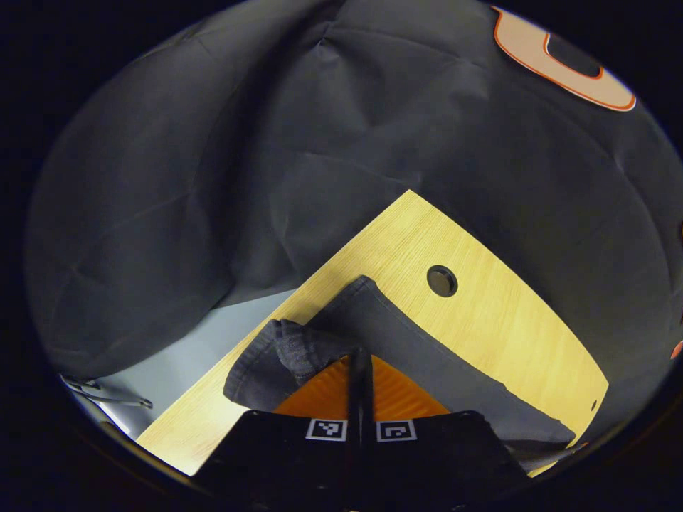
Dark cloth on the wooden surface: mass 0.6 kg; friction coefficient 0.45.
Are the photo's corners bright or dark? The corners are dark, with a rounded vignette around the view.
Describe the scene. A gripper with orange fingers and two square black-and-white markers reaches toward a dark folded cloth on a light wooden surface. Wrinkled dark fabric fills much of the background, and a grey surface shows at the lower left.
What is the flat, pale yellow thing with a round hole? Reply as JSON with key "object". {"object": "wooden board or tabletop"}
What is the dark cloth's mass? The dark cloth's mass is given as 0.6 kg.
Check whether the distance from the camera to the spot at pixel (321, 429) is below 20 mm. (Y/N) N
Checking: how far is the spot at pixel (405, 341) from my camera right now, in millimetres? about 231 mm
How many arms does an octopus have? An octopus has eight arms.
Need depth of the wooden table at pixel (496, 313) from the camera. (in millimetres) about 276 mm
